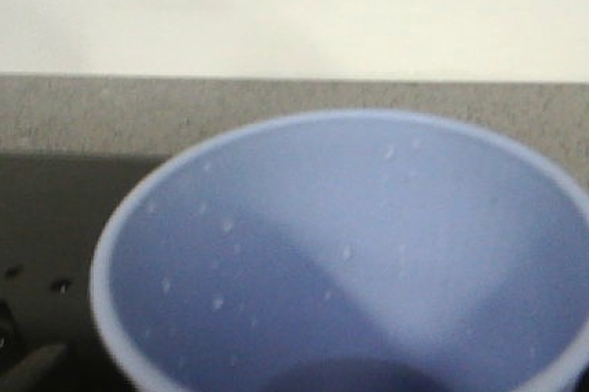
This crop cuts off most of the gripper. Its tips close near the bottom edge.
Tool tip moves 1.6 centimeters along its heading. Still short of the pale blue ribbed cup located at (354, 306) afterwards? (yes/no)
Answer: yes
